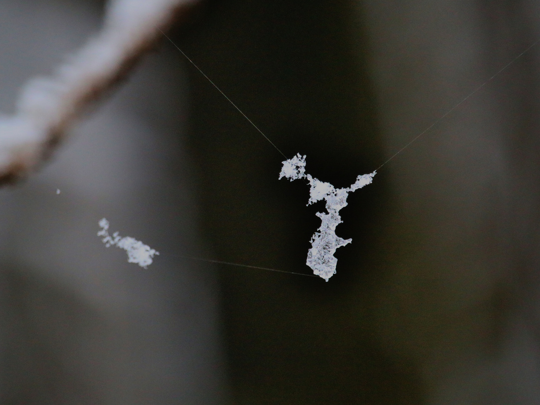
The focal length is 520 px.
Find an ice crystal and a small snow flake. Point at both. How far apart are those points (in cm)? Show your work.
Ice crystal: pixel (329, 219), depth ≈ 8.4 cm
Small snow flake: pixel (128, 244), depth ≈ 8.2 cm
Offset across the image ≈ 3.2 cm
Depth offset = 8.4 - 8.2 = 0.2 cm
Straight-line distance = √(offset across the image² + depth offset²) = √(3.2² + 0.2²) = 3.2 cm
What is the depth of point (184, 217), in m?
0.083
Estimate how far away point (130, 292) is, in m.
0.082
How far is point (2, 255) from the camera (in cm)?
7.8
